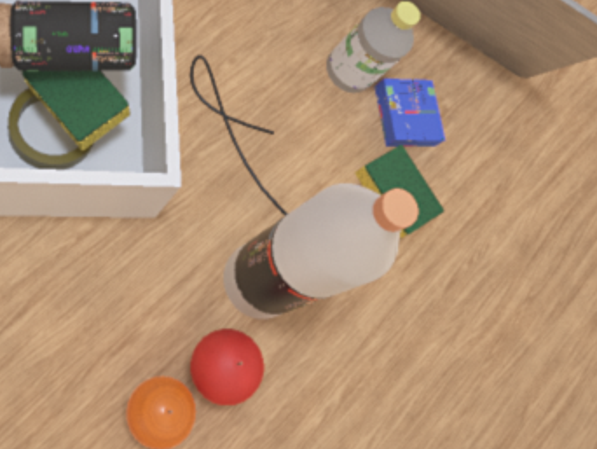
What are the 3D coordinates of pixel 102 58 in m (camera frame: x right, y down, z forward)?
(-0.198, -0.167, 0.700)

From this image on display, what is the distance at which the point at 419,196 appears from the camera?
0.915 meters

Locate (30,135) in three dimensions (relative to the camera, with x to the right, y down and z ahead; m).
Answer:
(-0.297, -0.098, 0.769)

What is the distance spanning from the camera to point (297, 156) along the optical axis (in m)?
0.899

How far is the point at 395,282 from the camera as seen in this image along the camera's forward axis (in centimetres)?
90.8

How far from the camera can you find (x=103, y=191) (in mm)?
691

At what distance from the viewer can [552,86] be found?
3.600ft

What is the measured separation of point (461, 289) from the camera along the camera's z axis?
943mm

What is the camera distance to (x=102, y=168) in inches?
31.21

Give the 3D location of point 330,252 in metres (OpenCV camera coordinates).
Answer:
(0.026, 0.022, 0.603)

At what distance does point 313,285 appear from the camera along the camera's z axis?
2.147ft

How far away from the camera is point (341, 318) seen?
0.867m
